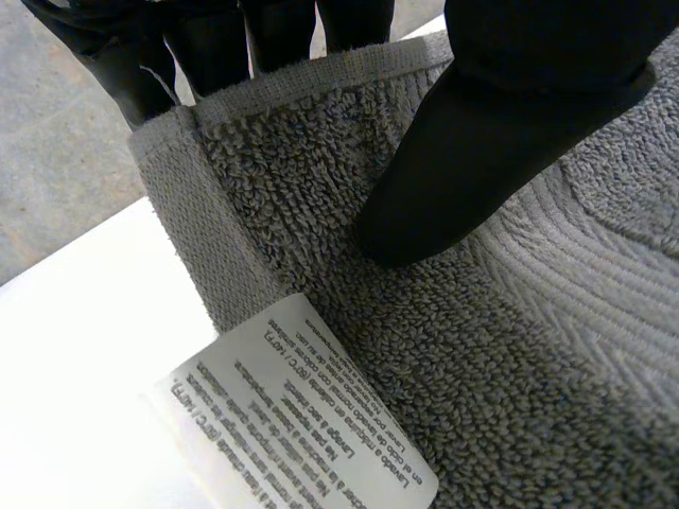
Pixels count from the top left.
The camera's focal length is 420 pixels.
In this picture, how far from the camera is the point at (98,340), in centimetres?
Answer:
32.9 cm
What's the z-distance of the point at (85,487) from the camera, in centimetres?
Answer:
23.4 cm
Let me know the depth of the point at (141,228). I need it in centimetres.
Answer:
46.2 cm
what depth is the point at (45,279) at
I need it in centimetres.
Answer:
44.4 cm
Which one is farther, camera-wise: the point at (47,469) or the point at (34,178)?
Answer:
The point at (34,178)
